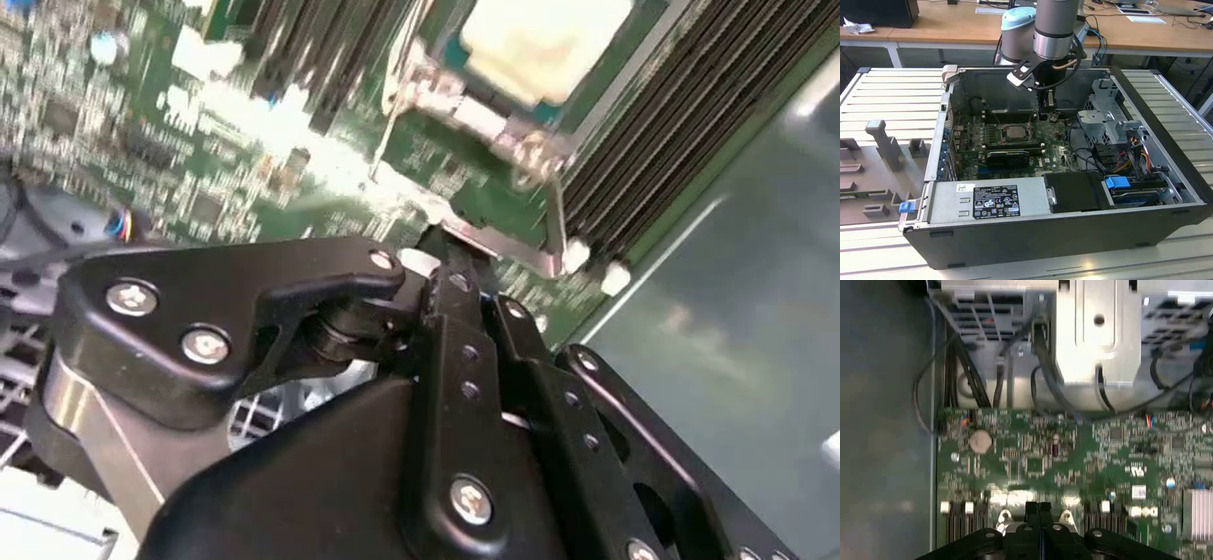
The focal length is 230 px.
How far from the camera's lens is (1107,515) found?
0.676ft

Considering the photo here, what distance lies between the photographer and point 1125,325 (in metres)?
0.13

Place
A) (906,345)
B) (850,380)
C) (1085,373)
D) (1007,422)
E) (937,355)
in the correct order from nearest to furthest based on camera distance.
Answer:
(850,380) → (1085,373) → (906,345) → (937,355) → (1007,422)

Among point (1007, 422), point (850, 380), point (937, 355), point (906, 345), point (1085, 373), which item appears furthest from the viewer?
point (1007, 422)

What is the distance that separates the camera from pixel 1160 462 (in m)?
0.21

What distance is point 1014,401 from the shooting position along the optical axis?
8.80 inches

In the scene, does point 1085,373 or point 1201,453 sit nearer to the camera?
point 1085,373

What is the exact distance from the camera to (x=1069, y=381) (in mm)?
128

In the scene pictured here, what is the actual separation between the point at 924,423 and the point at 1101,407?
0.519 ft

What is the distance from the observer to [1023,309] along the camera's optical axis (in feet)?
0.50

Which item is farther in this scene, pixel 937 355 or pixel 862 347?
pixel 937 355

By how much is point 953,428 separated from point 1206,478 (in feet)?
0.78

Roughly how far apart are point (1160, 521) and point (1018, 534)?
0.17 metres

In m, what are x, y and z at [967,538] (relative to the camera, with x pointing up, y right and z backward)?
(-0.053, -0.026, -0.105)

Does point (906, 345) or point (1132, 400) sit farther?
point (1132, 400)

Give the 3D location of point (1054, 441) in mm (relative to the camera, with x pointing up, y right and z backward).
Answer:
(-16, 25, -198)

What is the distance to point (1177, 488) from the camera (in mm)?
211

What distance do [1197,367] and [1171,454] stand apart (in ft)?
0.27

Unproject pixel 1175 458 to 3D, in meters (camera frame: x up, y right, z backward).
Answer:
(-0.033, 0.138, -0.211)

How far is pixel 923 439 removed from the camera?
184 mm

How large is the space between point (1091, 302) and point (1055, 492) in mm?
154

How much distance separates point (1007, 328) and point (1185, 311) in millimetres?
124

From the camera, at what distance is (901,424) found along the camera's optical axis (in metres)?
0.15
